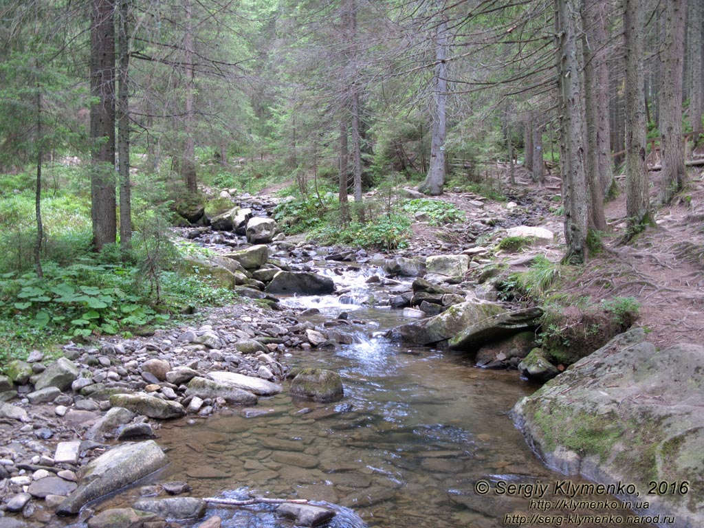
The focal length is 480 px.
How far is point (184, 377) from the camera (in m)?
6.000
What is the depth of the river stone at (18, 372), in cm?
527.7
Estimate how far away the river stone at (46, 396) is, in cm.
507.4
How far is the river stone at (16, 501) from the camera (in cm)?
354.7
